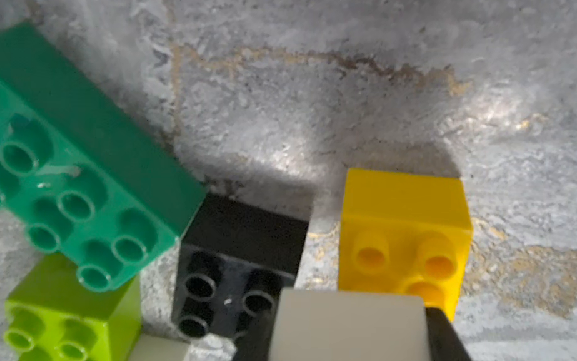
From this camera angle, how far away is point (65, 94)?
0.368 feet

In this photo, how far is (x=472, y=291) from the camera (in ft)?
0.444

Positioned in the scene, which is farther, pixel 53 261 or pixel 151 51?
pixel 53 261

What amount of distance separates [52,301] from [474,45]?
5.66 inches

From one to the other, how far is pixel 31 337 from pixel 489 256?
0.139 meters

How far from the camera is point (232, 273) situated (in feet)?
0.401

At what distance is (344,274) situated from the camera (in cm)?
10.9

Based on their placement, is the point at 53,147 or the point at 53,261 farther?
the point at 53,261

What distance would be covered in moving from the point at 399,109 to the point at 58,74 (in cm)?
8.7

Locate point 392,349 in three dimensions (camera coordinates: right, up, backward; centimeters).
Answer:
(2.0, -2.9, -8.4)

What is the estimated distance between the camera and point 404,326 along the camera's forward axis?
0.087 m

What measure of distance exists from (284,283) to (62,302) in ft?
0.243

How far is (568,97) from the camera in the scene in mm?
93

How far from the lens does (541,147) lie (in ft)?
0.336

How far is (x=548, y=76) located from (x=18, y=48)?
0.423 feet

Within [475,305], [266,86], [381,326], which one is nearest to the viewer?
[381,326]

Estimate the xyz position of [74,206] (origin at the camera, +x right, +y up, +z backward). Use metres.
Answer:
(-0.052, -0.005, -0.117)

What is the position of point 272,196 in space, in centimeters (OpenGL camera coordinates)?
(-0.4, -0.3, -13.1)

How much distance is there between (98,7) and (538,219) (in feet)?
0.427

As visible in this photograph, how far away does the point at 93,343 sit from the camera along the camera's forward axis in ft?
0.498

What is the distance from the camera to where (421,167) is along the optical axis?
11.4 centimetres

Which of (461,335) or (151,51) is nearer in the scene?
(151,51)

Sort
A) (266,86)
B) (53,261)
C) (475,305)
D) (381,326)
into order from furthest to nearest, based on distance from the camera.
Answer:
(53,261), (475,305), (266,86), (381,326)
